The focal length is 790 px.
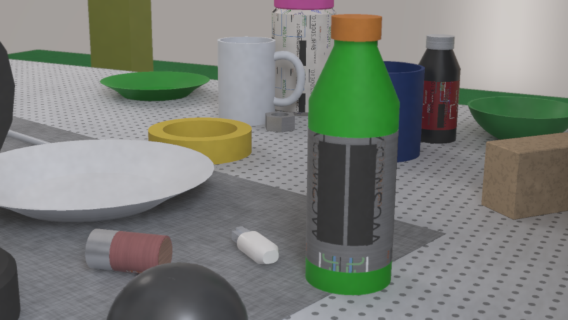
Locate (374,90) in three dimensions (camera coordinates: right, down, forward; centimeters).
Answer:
(5.3, -4.0, 45.7)

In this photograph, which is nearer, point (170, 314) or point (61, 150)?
point (170, 314)

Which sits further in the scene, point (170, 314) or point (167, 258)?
point (167, 258)

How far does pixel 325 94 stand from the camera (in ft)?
1.515

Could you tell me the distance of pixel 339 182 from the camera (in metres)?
0.466

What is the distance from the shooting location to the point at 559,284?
503 millimetres

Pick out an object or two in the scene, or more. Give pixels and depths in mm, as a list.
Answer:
- mug [252, 79]: 914 mm
- bottle [440, 90]: 837 mm
- plate [154, 83]: 1151 mm
- bowl [520, 109]: 927 mm

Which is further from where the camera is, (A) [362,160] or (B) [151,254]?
(B) [151,254]

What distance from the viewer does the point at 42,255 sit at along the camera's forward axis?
1.773 feet

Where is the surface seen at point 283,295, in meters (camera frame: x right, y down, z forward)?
(-0.001, 0.083, 0.483)

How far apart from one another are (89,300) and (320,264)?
0.141 metres

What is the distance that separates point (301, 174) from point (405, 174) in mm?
97

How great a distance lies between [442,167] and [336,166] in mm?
323

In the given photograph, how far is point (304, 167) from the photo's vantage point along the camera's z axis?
0.757 meters

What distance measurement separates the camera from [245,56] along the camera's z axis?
2.973ft

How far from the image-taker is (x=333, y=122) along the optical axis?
0.459m

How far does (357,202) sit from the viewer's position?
0.468 meters

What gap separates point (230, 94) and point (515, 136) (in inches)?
12.75
